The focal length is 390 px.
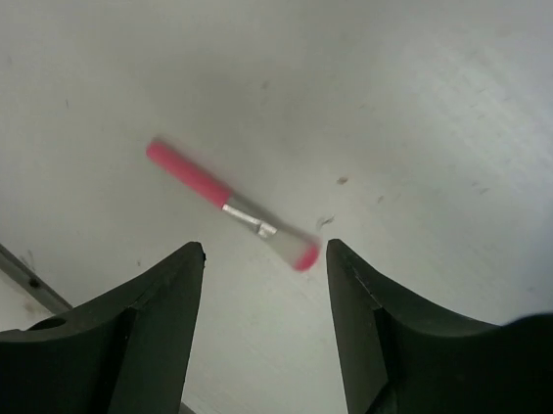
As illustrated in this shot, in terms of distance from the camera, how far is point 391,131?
0.212 meters

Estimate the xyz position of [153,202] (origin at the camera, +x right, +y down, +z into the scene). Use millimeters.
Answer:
(-79, -3, 248)

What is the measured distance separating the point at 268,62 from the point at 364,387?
174 millimetres

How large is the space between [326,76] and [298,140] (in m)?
0.038

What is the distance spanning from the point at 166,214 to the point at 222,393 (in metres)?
0.141

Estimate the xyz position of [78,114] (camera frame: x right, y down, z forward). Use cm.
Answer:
(-12.3, -5.8, 23.8)

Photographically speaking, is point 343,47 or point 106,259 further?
point 106,259

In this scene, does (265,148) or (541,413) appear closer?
(541,413)

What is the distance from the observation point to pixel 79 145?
24.4 cm

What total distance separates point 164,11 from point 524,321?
0.751ft

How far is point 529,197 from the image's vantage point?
0.210 metres

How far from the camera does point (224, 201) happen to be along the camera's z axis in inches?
9.37

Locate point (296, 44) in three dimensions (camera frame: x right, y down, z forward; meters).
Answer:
(0.011, -0.088, 0.206)

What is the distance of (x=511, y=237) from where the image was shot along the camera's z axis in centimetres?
21.9

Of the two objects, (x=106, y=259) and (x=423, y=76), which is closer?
(x=423, y=76)

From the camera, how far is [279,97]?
8.50 inches

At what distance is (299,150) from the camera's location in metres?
0.223

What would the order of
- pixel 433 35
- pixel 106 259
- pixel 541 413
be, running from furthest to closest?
1. pixel 106 259
2. pixel 433 35
3. pixel 541 413

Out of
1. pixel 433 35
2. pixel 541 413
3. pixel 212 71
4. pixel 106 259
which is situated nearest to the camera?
pixel 541 413

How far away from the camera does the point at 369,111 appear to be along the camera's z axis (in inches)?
8.28

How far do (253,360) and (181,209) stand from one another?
118mm

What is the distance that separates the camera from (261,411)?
286 mm

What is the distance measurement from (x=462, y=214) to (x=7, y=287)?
1.040 ft
